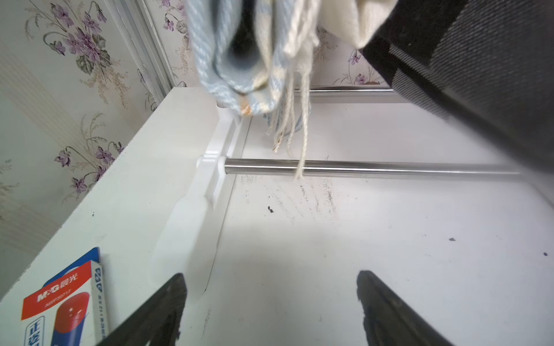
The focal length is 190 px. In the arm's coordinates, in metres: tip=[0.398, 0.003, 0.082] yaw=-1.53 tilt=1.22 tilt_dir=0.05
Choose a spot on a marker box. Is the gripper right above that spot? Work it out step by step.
Marker box: at (65, 299)
Where the gripper would land: (276, 311)
Offset right in the image ≈ -0.167 m
Offset up in the image ≈ 0.007 m
Image right, in the arm's axes = (cos(yaw), sin(yaw)) = (cos(-1.53), sin(-1.53)) = (0.041, -0.999)
Image up, in the arm's axes = (-sin(yaw), cos(yaw)) = (0.999, 0.041)
Move = offset right * image right + offset up * image up = -0.167 * (0.041, -0.999) + 0.007 * (0.999, 0.041) = (0.000, 0.167) m
Target = tip + move = (0.398, 0.003) + (0.000, 0.167) = (0.398, 0.170) m
Length of the move = sqrt(0.000^2 + 0.167^2) = 0.167 m
Lined up (within 0.02 m)? 0.167 >= 0.02, so no
